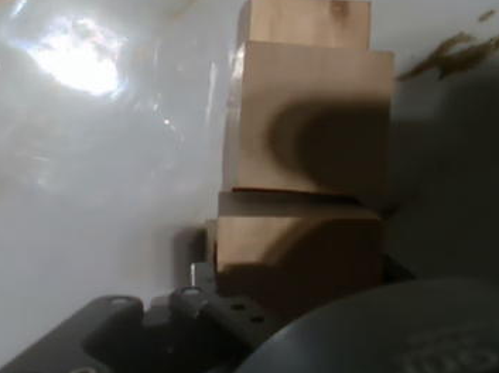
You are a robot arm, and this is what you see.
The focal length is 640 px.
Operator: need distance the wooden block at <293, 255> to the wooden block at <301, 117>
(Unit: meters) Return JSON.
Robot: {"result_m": 0.051}
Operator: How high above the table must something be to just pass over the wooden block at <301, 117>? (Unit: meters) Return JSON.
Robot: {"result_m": 0.103}
